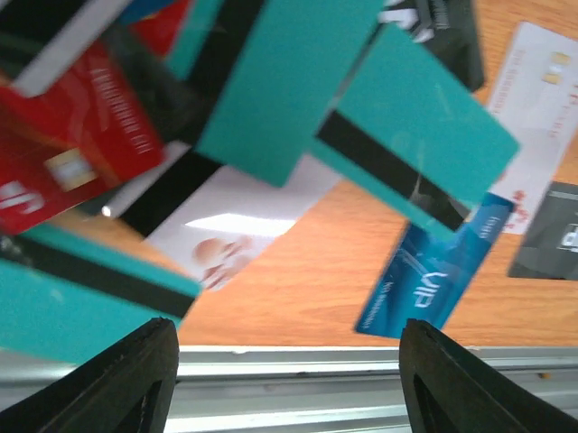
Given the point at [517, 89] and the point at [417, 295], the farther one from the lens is the point at [417, 295].
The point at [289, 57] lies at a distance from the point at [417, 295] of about 126 mm.
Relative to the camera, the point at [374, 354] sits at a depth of 203 mm.
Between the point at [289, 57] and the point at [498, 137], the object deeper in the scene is the point at [498, 137].
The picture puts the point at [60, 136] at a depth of 104 mm.
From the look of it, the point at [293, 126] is 125 mm from the camera.
